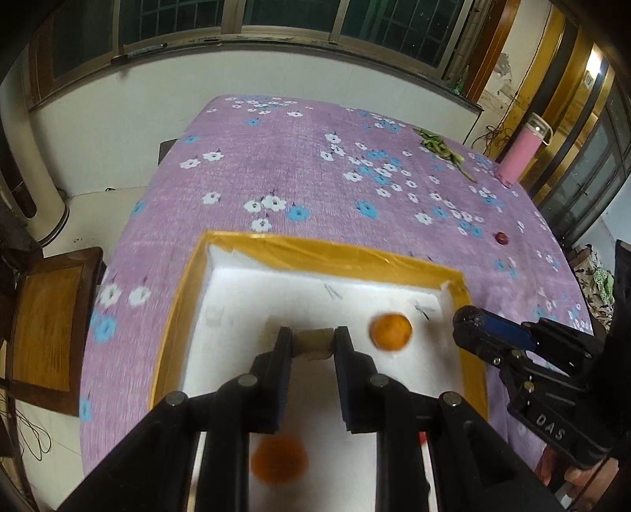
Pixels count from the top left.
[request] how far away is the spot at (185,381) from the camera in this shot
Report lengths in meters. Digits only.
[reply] 0.139
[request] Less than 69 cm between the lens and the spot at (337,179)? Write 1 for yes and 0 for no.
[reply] 1
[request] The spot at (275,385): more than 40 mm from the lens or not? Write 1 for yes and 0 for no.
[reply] 1
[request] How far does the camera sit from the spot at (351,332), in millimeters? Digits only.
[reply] 184
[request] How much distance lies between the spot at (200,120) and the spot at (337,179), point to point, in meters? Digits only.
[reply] 0.269
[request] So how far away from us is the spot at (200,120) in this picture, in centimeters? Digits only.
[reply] 32.6
